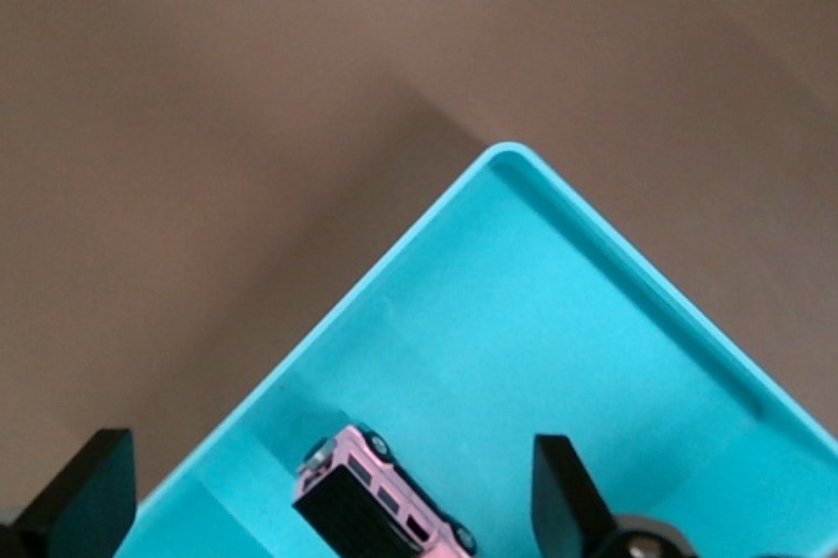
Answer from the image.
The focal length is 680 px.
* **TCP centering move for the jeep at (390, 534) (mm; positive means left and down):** (-17, +154)
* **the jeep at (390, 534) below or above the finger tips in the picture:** below
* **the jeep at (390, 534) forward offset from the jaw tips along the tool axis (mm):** 204
